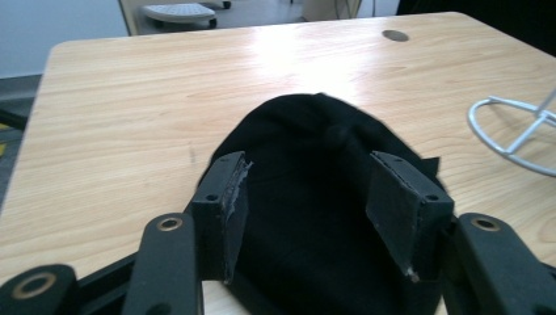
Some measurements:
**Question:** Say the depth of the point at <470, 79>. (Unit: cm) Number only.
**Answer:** 42.6

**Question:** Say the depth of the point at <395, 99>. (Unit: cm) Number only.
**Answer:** 37.0

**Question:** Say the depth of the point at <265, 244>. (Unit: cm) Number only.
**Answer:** 17.8

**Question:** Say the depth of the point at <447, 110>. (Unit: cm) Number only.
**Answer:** 36.3

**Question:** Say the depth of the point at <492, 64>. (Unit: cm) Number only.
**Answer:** 46.6

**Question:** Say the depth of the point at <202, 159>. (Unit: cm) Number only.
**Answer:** 27.1

